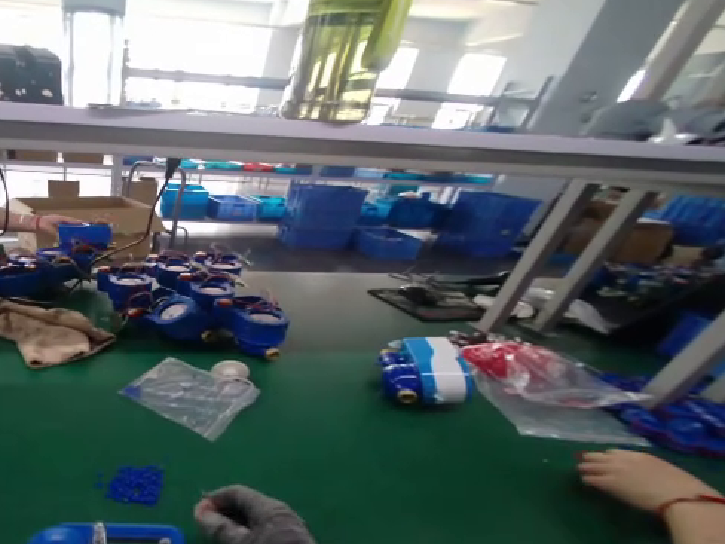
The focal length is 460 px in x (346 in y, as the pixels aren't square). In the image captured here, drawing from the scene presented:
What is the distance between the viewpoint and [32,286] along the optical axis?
834mm

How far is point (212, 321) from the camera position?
2.639 feet

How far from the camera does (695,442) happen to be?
94.5cm

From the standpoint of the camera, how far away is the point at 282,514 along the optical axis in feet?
1.10

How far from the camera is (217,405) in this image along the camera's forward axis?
0.61m

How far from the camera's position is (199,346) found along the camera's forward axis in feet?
2.64

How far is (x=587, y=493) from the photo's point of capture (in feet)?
2.40
